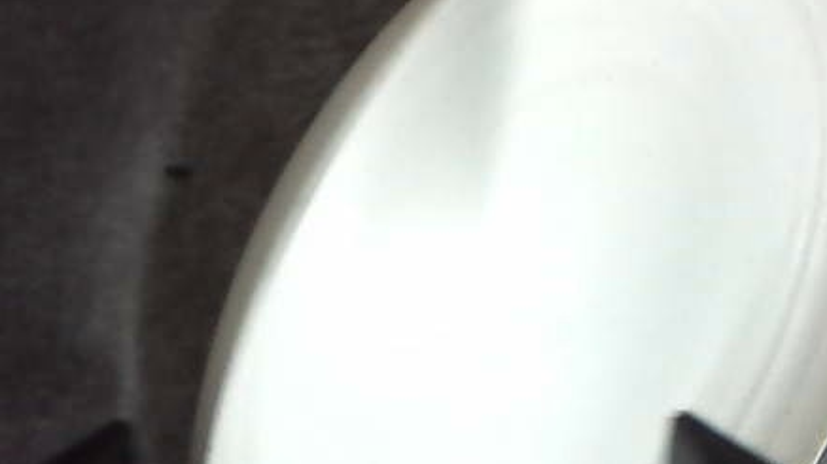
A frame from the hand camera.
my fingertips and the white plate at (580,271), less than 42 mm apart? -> no
